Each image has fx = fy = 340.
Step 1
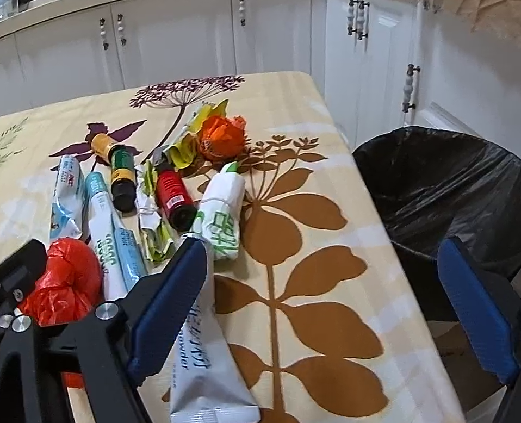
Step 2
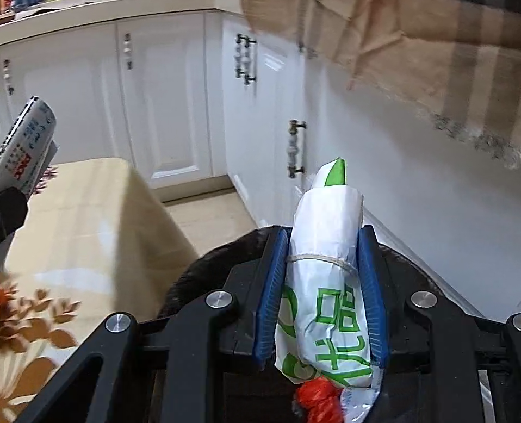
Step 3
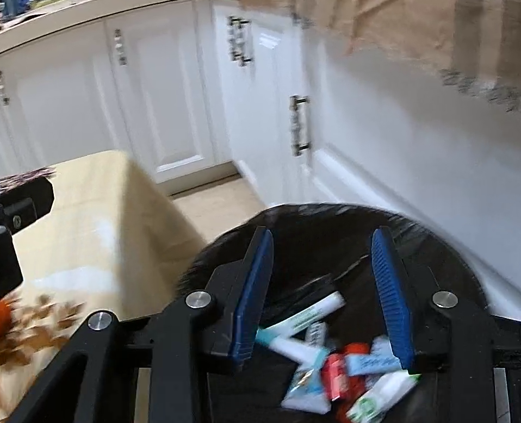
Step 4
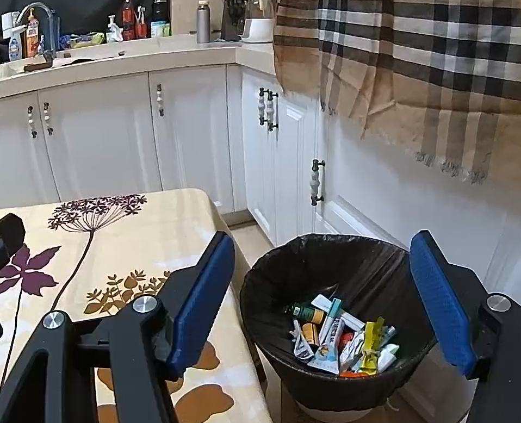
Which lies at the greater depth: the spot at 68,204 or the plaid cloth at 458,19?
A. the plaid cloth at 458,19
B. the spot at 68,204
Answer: B
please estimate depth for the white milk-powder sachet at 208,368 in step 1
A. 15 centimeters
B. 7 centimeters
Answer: A
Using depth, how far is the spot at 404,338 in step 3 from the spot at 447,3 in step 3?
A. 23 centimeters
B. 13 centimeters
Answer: A
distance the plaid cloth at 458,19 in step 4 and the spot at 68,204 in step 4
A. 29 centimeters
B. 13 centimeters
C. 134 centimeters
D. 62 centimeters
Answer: D
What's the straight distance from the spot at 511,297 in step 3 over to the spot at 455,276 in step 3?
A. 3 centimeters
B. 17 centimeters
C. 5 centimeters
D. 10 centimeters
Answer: D
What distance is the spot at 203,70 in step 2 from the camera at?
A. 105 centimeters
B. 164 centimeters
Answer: A
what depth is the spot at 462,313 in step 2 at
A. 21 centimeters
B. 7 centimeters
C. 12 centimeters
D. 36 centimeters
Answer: B
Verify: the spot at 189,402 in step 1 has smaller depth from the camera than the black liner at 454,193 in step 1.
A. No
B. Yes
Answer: B
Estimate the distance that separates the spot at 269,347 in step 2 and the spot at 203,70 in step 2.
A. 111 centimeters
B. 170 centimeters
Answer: A
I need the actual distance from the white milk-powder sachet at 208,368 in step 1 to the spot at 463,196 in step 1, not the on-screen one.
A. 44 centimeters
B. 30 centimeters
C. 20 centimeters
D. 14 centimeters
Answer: A
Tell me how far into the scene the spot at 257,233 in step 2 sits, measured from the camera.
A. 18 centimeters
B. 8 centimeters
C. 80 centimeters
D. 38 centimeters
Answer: D
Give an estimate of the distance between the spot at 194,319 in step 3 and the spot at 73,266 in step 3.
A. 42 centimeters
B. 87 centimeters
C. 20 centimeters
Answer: C
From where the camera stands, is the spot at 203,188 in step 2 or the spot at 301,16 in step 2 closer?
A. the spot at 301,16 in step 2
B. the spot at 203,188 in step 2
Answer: A
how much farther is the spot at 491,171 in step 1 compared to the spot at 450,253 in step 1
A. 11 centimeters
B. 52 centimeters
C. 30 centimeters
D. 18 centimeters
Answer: C
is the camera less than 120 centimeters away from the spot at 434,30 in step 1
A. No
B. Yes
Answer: B
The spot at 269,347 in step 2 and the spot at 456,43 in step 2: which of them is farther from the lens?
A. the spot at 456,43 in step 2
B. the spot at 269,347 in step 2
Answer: A
